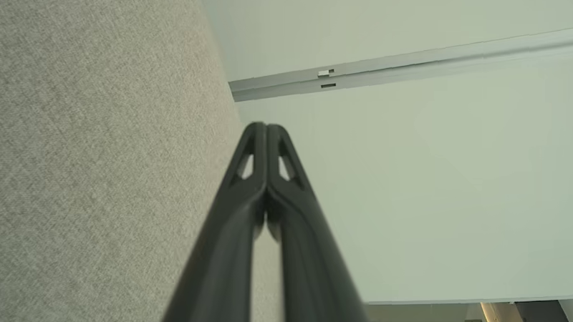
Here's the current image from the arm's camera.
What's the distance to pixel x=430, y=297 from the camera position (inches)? around 48.7 in
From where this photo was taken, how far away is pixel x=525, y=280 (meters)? around 1.138 m
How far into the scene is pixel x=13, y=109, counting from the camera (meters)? around 0.133 m
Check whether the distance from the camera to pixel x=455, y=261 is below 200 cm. yes
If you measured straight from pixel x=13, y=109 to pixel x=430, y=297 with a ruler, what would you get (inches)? around 52.3 in
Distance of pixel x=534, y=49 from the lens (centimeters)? around 64.6 cm
